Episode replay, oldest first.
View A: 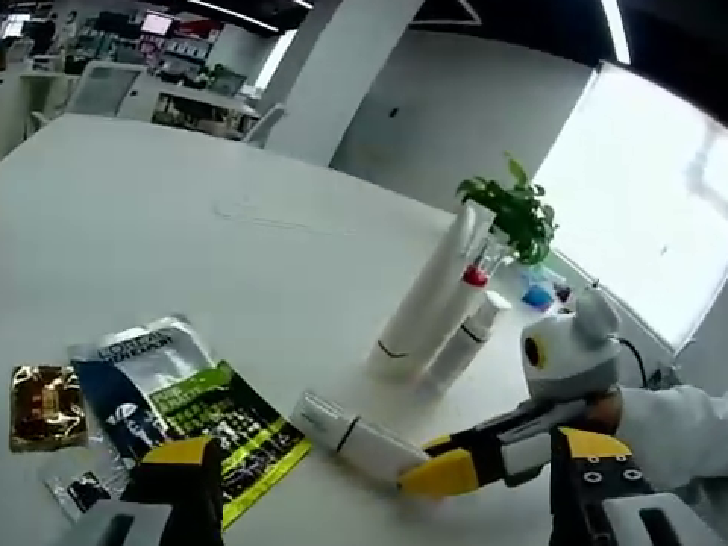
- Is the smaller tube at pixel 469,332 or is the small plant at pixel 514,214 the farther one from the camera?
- The small plant.
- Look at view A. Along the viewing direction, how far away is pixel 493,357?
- 0.461 m.
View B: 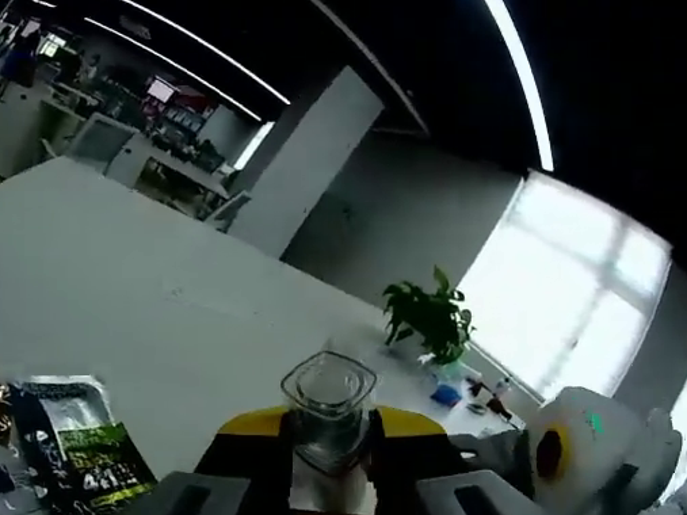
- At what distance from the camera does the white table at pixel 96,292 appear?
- 0.299 m.
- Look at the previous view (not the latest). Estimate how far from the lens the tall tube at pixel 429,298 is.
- 0.265 m.
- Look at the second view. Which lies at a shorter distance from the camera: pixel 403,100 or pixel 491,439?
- Pixel 491,439.
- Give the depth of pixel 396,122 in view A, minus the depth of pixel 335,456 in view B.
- 3.214 m.
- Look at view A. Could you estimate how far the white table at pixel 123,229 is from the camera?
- 0.303 m.
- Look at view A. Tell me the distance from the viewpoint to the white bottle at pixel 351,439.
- 0.197 m.
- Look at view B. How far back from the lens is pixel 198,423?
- 0.249 m.
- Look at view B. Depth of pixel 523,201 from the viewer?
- 2.433 m.
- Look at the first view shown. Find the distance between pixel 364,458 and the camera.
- 0.194 m.
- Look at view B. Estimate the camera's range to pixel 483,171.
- 2.809 m.
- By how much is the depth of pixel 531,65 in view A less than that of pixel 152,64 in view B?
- 1.339 m.
